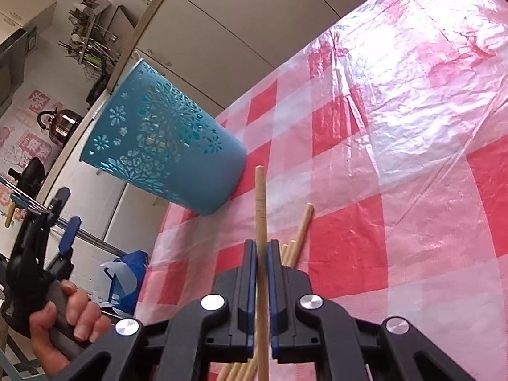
Operator: What's the range from the camera to the teal holder? Tell me briefly.
Robot: It's about 24 cm away.
Operator: What's the range from the camera to the counter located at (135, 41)? Tell me briefly.
Robot: It's about 106 cm away.
Operator: What does the teal holder measure across? Tell me briefly.
Robot: Something like 10 cm.
